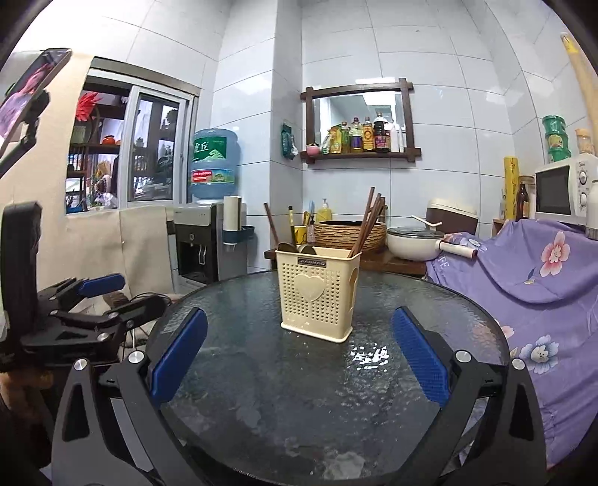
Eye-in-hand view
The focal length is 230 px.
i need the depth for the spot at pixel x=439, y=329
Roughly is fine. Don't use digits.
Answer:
thirty-eight centimetres
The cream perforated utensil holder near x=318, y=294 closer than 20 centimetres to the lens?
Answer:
no
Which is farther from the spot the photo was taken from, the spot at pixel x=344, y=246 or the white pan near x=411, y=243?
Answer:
the spot at pixel x=344, y=246
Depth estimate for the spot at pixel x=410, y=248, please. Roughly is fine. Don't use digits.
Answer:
ninety centimetres
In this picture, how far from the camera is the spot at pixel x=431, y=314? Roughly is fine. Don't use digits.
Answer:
forty-five centimetres
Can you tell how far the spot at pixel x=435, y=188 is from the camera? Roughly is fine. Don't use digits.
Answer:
one hundred eighteen centimetres
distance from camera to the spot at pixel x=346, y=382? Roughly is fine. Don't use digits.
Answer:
twenty-seven centimetres
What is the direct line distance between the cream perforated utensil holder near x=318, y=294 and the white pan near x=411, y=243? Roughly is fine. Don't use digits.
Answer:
sixty-eight centimetres
